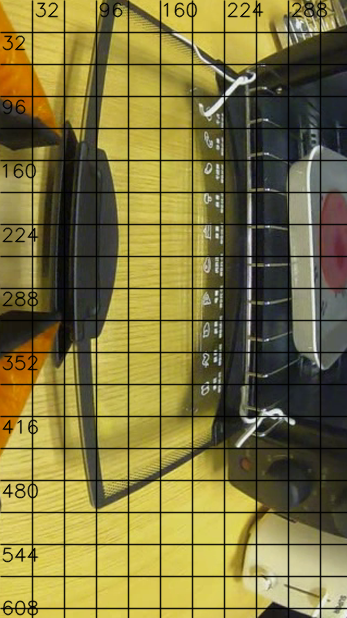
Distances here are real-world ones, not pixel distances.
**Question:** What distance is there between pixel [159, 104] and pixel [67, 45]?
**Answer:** About 3.1 in

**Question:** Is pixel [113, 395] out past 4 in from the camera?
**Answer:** Yes

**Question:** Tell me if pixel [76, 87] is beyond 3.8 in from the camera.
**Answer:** Yes

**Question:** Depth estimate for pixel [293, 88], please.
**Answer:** About 7.8 in

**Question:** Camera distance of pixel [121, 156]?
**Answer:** About 7.5 in

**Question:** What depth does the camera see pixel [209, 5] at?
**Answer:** About 8.7 in

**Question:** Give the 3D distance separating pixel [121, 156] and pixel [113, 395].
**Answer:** About 5.5 in

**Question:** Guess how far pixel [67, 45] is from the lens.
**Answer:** About 6.0 in

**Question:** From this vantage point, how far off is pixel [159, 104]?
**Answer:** About 7.9 in

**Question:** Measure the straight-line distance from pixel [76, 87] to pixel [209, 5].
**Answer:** About 6.9 in

